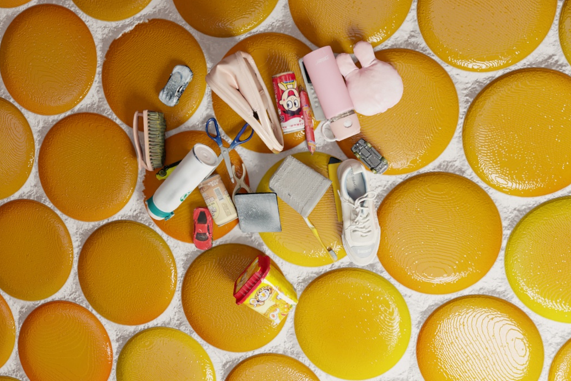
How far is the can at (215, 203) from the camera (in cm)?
119.5
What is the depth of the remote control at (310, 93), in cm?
114.3
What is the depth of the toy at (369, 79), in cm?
110.4
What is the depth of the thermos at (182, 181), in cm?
117.6
